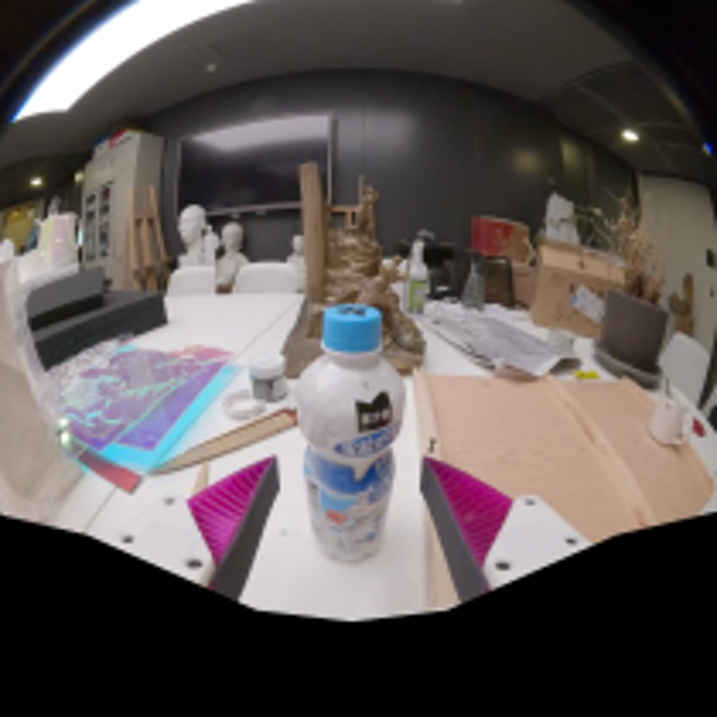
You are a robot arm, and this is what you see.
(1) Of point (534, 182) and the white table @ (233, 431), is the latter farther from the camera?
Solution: no
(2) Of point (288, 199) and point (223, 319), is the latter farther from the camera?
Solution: no
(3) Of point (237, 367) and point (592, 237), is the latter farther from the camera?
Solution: yes
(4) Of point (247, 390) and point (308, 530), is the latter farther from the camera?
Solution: no
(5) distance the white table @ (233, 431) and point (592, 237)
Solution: 3601mm
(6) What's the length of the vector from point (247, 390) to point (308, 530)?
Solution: 273mm
